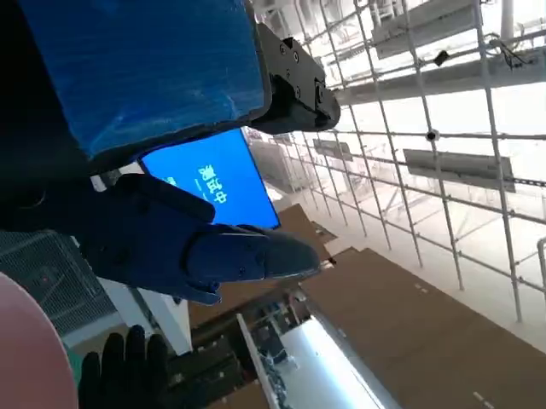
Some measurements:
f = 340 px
Input: the depth at the blue screen at 213,183 (metres)? Roughly is fine.
Output: around 1.2 m
Input: quick q: point 473,395 under 3 m from the cam?
Output: yes
Input: Estimate the distance from the camera to point 12,363. (Unit: metres) Roughly is fine.
Output: around 0.3 m
Input: What's the range from the camera to point 459,272 (metres)? Roughly is fine.
Output: around 3.2 m
Input: i need the depth for point 395,250
(Unit: metres) Roughly is fine.
Output: around 4.0 m
Input: Could you estimate how far point 537,209 is from the camera (metres)? Roughly is fine.
Output: around 2.5 m
Input: From the viewpoint of this shot, is point 290,363 under 1.4 m away?
Output: no
